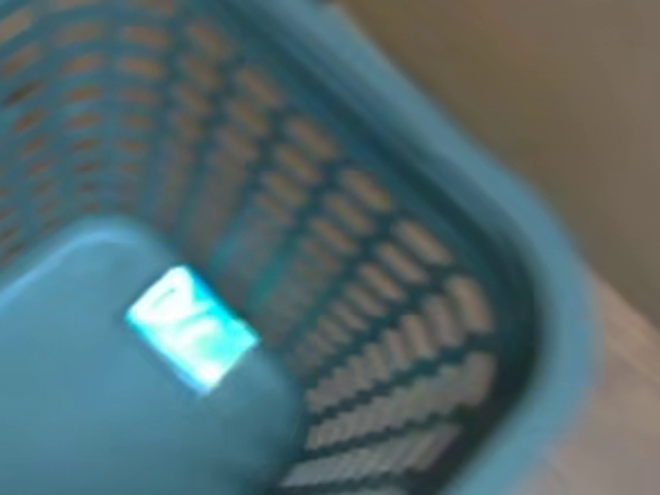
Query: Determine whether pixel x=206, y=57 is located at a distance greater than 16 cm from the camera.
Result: Yes.
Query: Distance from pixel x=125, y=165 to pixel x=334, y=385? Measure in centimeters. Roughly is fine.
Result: 19 cm.
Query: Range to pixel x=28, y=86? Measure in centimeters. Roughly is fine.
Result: 35 cm.
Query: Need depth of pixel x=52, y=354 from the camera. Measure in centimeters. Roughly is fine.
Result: 47 cm.
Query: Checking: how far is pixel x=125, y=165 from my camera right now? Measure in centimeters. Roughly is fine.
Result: 46 cm.
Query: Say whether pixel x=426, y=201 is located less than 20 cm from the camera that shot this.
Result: No.
